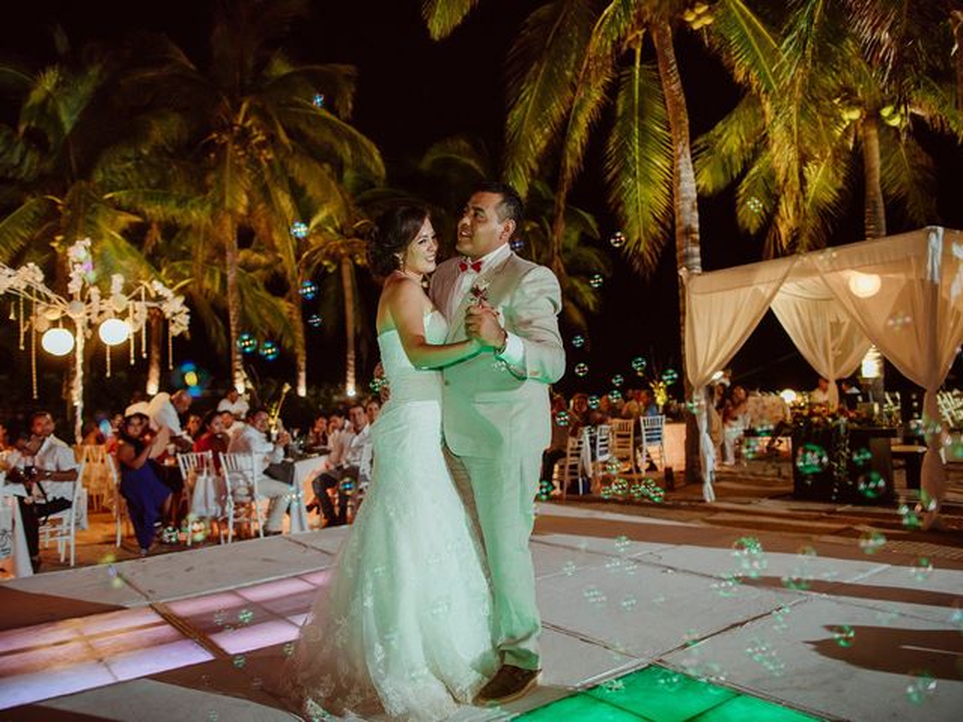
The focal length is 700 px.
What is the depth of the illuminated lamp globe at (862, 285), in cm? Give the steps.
Opposite edges: (847, 285), (881, 285)
True span ≈ 35.3 cm
Span in the image = 881 − 847 = 34 px
Depth = focal length × true span / span in the image = 700 × 35.3 / 34 = 726.8 cm
